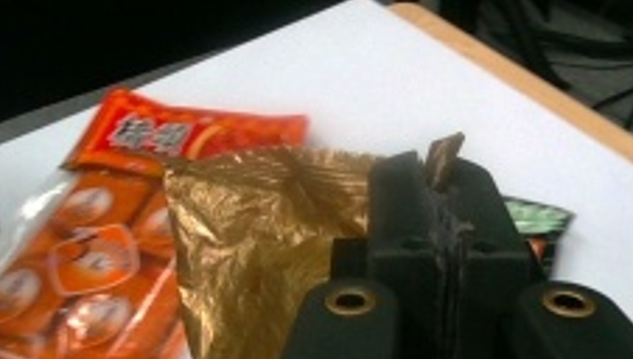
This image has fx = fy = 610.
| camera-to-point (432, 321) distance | 0.082 meters |
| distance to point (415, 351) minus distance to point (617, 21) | -1.487 meters |
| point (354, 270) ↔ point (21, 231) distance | 0.403 meters |
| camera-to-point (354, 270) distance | 0.091 meters |
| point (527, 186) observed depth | 0.442 meters |
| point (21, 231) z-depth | 0.436 meters |
